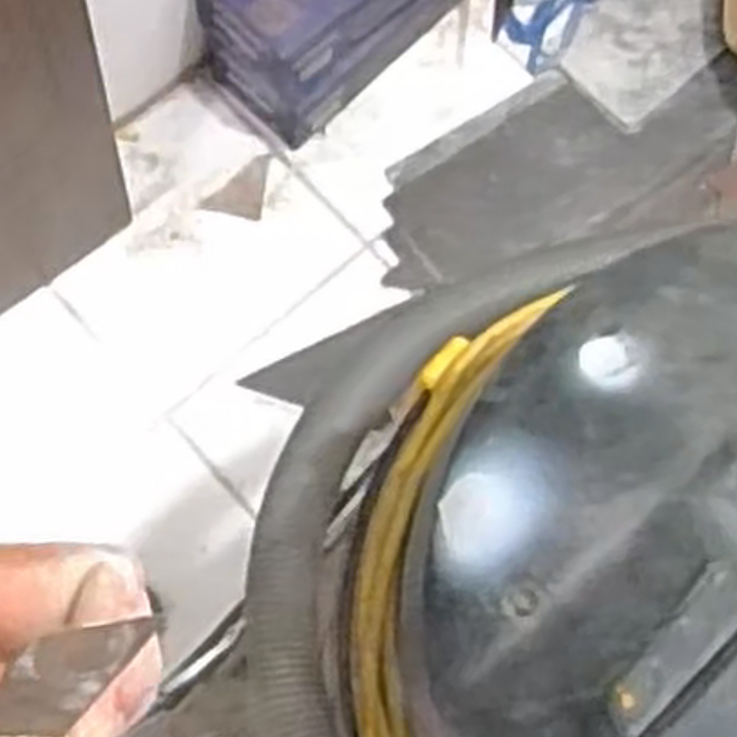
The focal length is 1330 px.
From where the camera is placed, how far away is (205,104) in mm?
1622

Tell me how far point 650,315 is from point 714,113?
1153mm

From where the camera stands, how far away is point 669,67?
1.67 metres

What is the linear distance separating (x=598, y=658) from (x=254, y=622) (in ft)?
1.29

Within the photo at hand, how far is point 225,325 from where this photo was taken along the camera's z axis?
1.56m

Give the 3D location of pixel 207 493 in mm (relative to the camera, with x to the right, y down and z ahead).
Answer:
(-177, 136, 1460)

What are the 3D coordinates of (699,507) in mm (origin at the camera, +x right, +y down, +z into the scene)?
(127, 53, 521)

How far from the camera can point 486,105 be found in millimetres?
1670

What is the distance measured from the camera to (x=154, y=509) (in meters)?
1.45

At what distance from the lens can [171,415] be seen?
59.28 inches

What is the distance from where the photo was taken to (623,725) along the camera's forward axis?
0.46 meters

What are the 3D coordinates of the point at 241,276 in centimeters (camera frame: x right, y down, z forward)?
(-15.2, -11.1, 158.2)

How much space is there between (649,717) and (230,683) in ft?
2.65

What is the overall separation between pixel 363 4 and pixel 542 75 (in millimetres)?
312

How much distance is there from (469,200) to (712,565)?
3.837 ft

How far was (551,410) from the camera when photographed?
0.57m

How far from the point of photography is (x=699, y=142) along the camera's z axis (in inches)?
64.61

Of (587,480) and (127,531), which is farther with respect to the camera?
(127,531)

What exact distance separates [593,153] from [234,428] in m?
0.56

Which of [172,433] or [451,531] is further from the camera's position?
[172,433]
